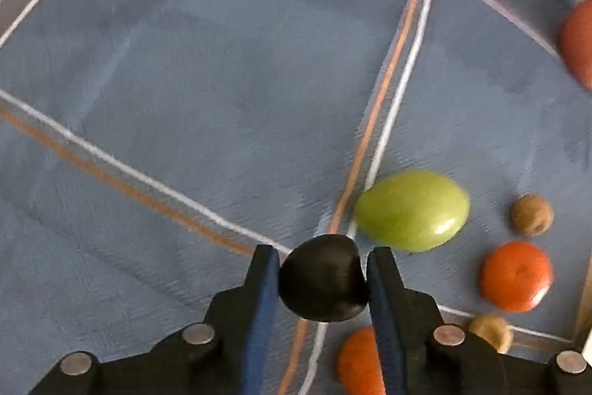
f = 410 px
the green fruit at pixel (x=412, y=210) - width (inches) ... 1.4
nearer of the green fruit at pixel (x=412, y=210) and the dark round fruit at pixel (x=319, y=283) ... dark round fruit
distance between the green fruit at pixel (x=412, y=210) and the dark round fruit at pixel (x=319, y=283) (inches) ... 2.7
